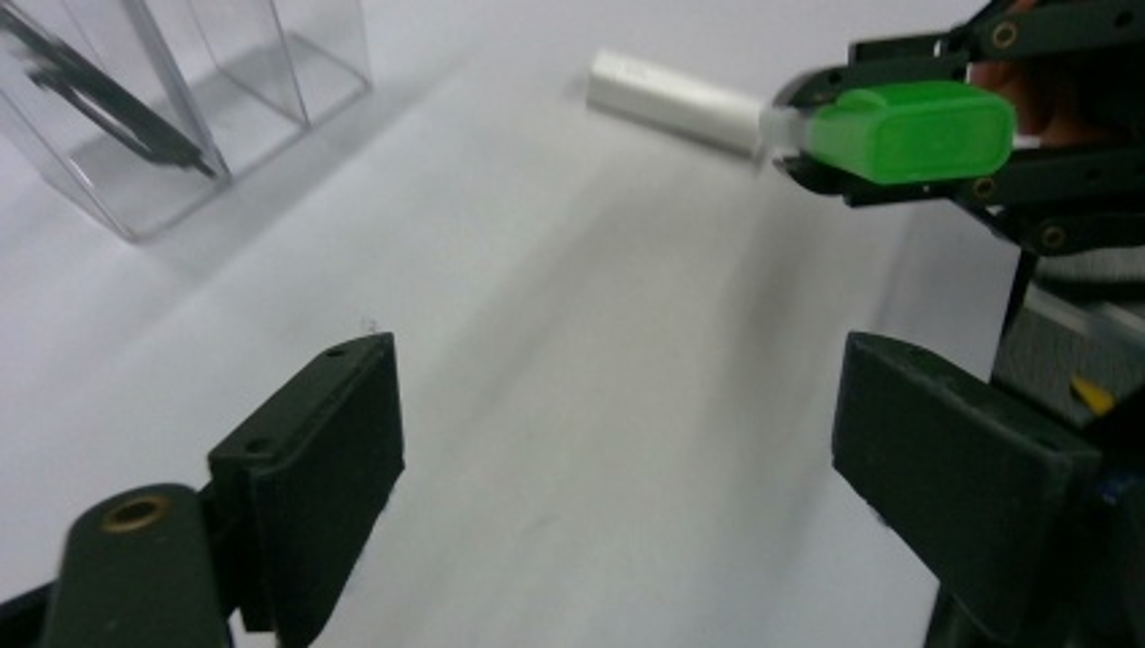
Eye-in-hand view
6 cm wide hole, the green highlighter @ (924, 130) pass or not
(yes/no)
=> Yes
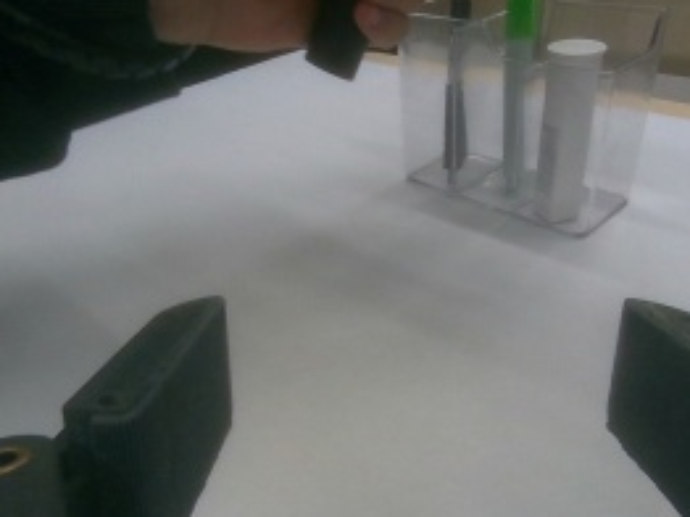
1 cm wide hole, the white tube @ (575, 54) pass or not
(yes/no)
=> No
